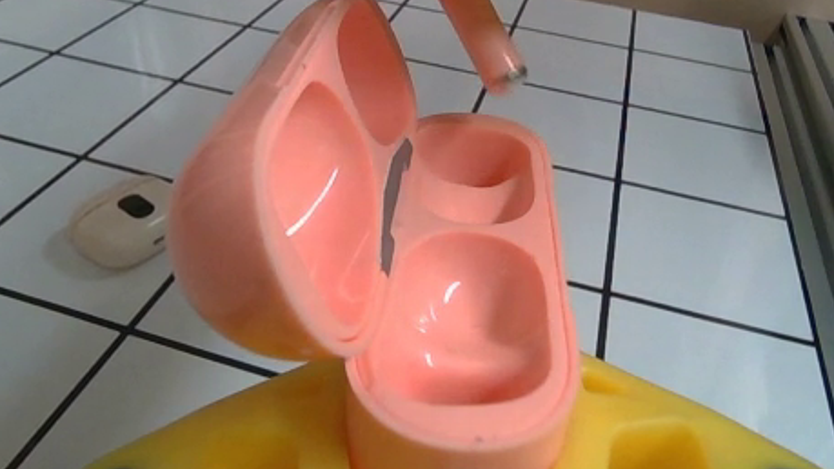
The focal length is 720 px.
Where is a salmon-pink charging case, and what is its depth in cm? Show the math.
Position in the image: (367, 233)
Edges: (255, 73), (549, 467)
Size in pixels = sqrt((549 - 255)^2 + (467 - 73)^2) = 492 px
Actual size ≈ 4.5 cm
Distance = focal length * actual size / size in pixels = 720 * 4.5 / 492 = 6.6 cm
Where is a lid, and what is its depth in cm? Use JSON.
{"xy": [278, 248], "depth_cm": 5.4}
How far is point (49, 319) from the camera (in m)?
0.31
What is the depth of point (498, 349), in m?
0.07
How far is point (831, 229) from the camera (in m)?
0.41
